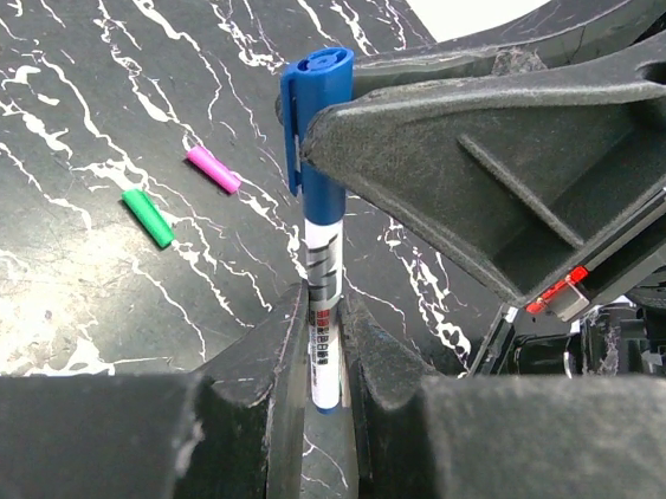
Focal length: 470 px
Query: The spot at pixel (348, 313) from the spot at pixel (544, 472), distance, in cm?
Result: Roughly 8.9 cm.
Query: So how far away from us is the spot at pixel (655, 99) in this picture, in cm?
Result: 10.8 cm, roughly.
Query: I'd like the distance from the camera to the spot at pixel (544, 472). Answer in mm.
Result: Somewhere near 30 mm.
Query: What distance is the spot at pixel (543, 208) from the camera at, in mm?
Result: It's roughly 118 mm from the lens.
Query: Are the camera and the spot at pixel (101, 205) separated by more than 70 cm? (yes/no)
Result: No
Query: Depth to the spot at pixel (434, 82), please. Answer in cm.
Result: Somewhere near 10.0 cm.
